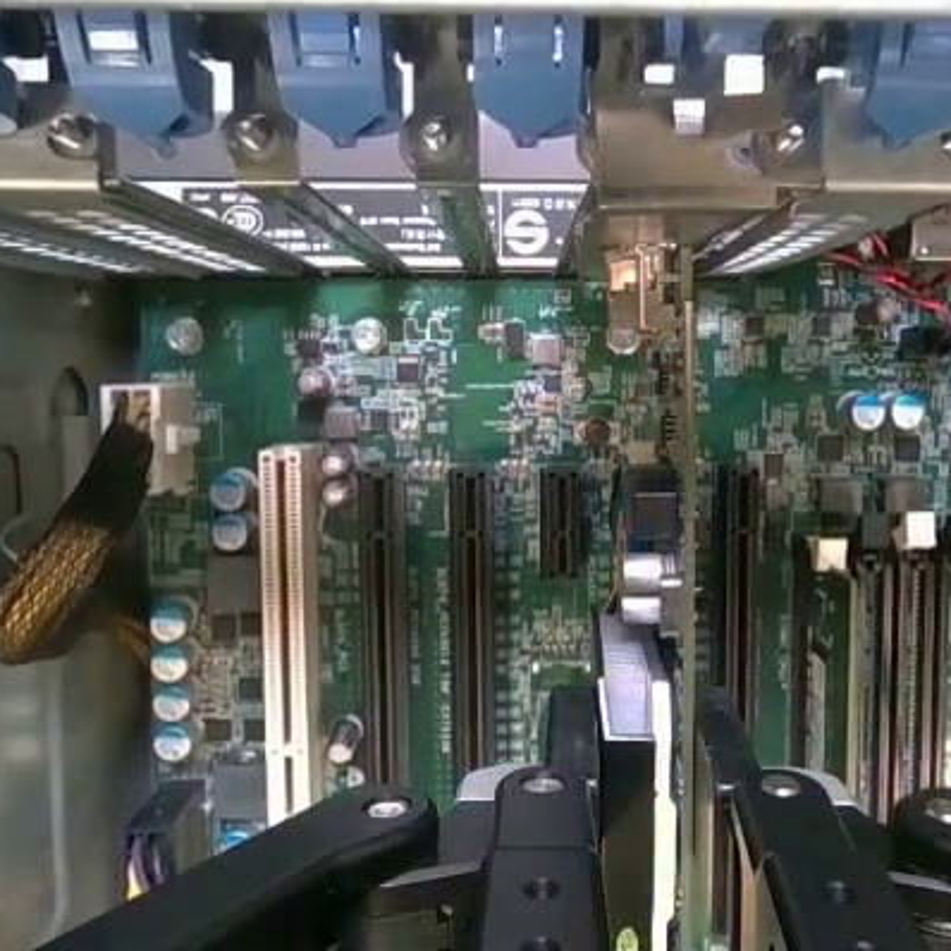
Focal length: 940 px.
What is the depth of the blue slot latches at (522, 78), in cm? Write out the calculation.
Real span ≈ 1.1 cm
Endpoints: (474, 78), (584, 78)
Apparent span = 584 - 474 = 110 px
Distance from the camera = focal length * real span / apparent span = 940 * 1.1 / 110 = 9.4 cm
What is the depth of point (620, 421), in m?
0.219
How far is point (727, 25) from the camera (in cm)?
10.0
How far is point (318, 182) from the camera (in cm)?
11.0
